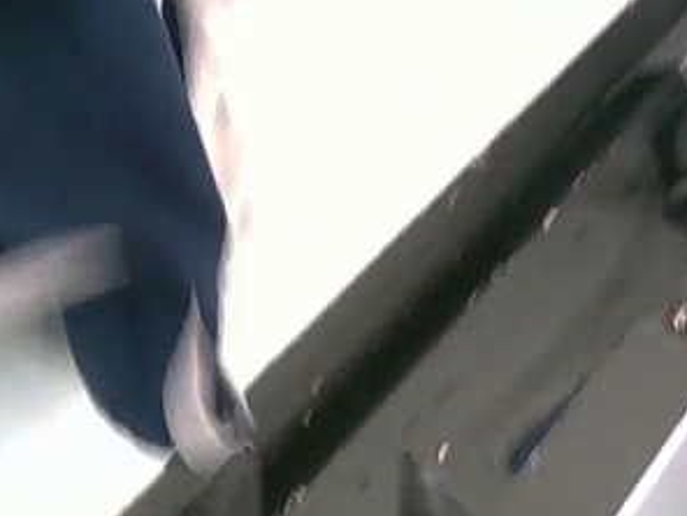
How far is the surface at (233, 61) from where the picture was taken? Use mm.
Around 245 mm
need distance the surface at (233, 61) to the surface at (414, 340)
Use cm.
Around 10.6 cm
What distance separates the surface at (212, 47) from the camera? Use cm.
Around 23.7 cm
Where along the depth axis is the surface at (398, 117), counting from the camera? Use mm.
Around 281 mm
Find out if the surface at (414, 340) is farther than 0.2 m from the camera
Yes
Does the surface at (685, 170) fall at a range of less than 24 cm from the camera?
No
